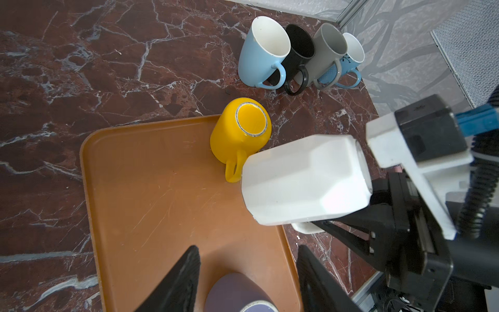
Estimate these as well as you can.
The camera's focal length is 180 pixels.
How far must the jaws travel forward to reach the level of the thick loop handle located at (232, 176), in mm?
173
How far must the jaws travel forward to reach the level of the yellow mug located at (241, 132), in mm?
171
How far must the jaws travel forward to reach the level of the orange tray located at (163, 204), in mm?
149
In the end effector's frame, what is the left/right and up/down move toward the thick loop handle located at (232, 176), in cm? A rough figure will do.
left 2, then down 6
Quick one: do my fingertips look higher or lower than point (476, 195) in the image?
Lower
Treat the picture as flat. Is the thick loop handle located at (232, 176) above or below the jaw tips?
Above
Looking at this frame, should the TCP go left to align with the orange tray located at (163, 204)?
Yep
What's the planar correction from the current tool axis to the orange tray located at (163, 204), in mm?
left 128, then down 95
